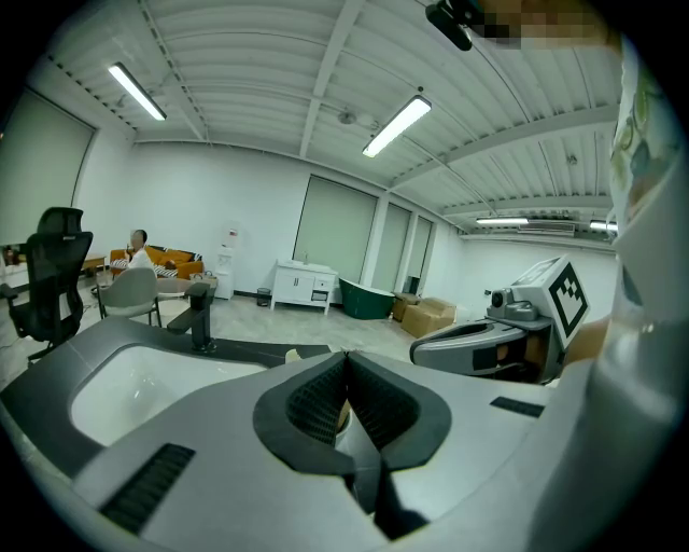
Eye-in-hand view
[request] Which sits in front relative to the camera, the spot at (381, 303) or the spot at (205, 272)? Tell me briefly.
[reply] The spot at (205, 272) is closer to the camera.
[request] Where along the depth axis is the spot at (365, 275), counting from the camera, in meters? Tell me briefly.
[reply] I'd say 3.93 m.
[request] Roughly how far is the spot at (451, 190) from the spot at (379, 201) in the actual scene, in meters? Tell me briefly.
[reply] Around 1.72 m, point to point.
[request] How far back from the lens is the spot at (198, 267), in meters? Tell me briefly.
[reply] About 2.45 m from the camera.
